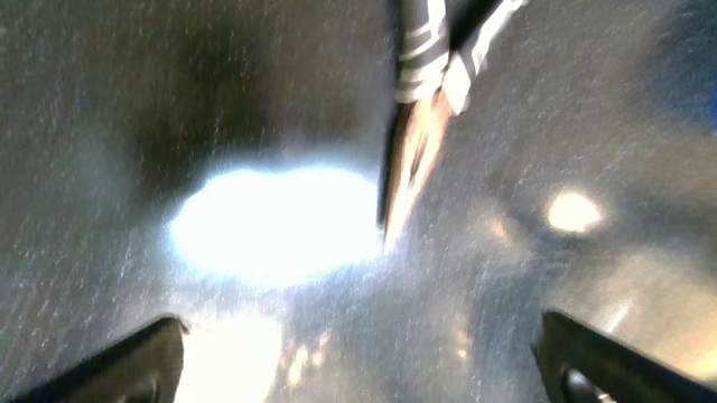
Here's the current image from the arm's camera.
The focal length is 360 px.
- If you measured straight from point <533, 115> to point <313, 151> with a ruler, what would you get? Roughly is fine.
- 12 cm.
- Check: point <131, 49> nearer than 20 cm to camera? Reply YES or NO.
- YES.
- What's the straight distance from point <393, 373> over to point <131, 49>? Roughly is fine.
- 20 cm.
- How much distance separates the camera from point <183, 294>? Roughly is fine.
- 15 cm.
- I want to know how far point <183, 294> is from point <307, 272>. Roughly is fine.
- 5 cm.
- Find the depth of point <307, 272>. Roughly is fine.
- 17 cm.
